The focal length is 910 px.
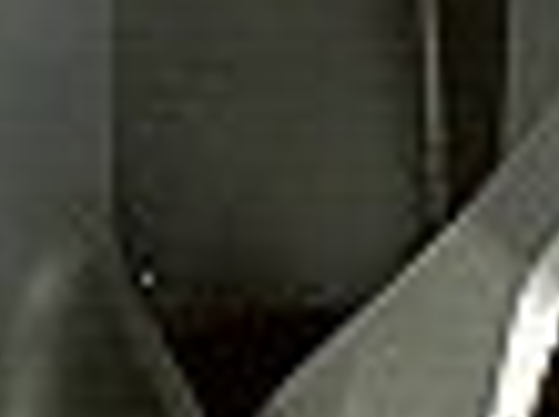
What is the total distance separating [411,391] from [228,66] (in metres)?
0.150

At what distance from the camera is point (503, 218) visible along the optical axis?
0.214 meters

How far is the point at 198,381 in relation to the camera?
317 millimetres

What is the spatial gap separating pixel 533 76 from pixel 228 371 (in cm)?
17.8

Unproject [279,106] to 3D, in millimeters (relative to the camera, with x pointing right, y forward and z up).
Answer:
(-1, 341, 37)

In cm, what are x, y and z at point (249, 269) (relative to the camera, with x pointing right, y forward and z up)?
(-1.2, 33.4, -2.3)

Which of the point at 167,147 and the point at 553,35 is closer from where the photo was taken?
the point at 167,147

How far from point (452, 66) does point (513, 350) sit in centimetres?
20.5

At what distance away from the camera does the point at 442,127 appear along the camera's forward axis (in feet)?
1.294

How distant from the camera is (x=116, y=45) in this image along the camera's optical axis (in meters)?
0.296

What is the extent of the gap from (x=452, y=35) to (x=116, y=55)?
0.157 m

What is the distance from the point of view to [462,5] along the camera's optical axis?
1.278 ft

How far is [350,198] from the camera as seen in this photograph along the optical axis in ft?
1.201

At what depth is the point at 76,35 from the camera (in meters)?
0.249

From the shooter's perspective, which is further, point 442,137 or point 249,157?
point 442,137

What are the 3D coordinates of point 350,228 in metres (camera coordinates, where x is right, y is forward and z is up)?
(0.027, 0.366, -0.009)

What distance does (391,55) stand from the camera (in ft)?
1.252

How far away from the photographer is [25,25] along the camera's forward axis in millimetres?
239

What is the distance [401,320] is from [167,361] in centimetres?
6.3

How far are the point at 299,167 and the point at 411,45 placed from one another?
7.9 cm
